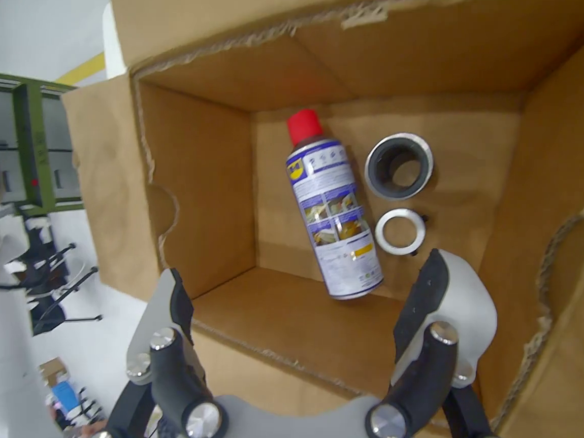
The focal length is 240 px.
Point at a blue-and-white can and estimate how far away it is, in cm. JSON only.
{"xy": [332, 210], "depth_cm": 23.7}
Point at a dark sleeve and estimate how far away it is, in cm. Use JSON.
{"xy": [398, 166], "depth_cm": 24.8}
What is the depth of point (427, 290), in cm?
9.0
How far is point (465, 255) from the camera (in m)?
0.248
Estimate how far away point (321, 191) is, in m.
0.235
